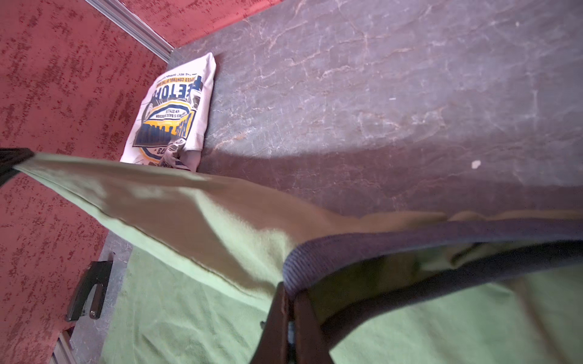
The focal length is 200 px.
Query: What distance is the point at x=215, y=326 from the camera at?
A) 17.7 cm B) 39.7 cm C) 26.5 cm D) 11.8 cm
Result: C)
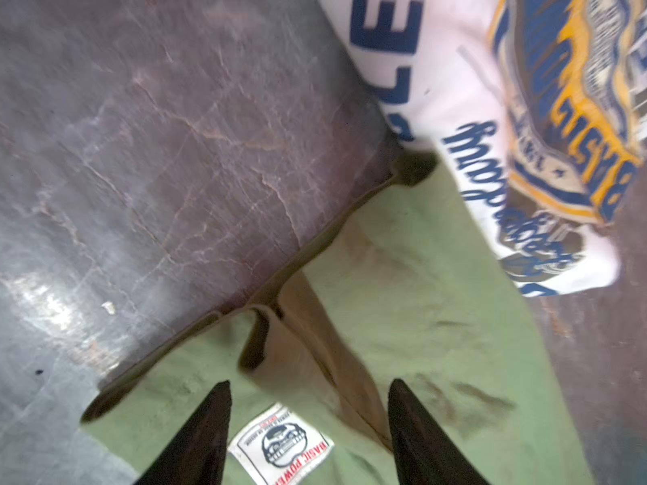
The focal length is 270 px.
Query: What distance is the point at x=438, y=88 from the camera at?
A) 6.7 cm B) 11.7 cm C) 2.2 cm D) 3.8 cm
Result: B)
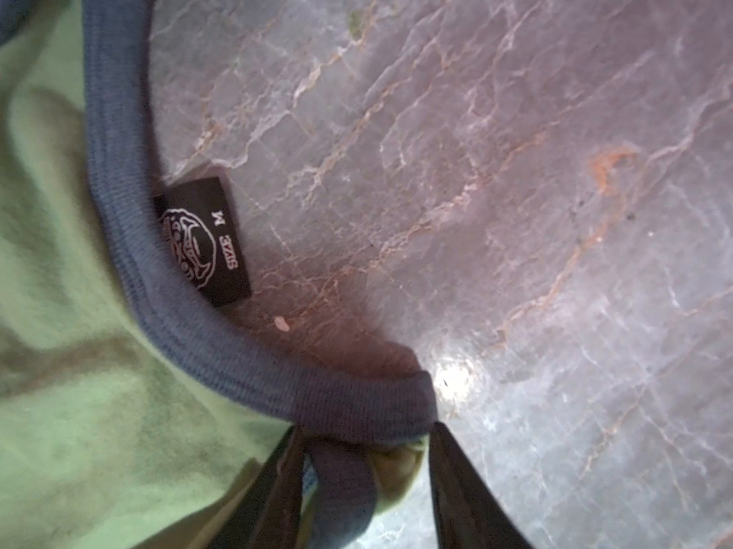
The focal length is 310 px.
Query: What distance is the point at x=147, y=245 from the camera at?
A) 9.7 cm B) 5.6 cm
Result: A)
